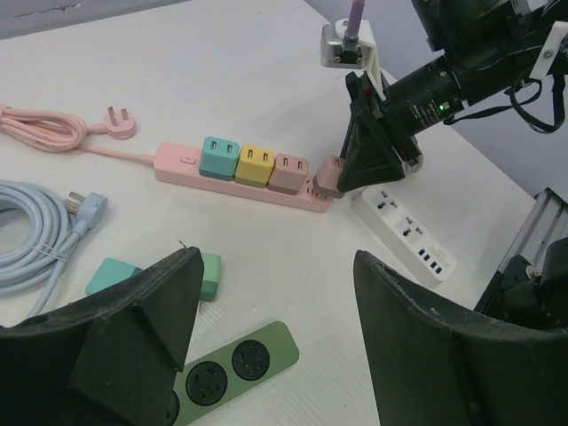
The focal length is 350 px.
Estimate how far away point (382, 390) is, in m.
0.102
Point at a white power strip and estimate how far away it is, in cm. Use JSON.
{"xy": [383, 213], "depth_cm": 46.9}
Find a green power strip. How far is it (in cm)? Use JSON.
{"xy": [209, 382], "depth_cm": 31.0}
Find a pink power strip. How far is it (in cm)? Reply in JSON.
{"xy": [176, 163], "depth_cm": 41.6}
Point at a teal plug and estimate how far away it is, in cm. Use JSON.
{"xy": [219, 153], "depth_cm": 38.5}
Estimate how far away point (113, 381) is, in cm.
7.5
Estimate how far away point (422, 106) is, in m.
0.323
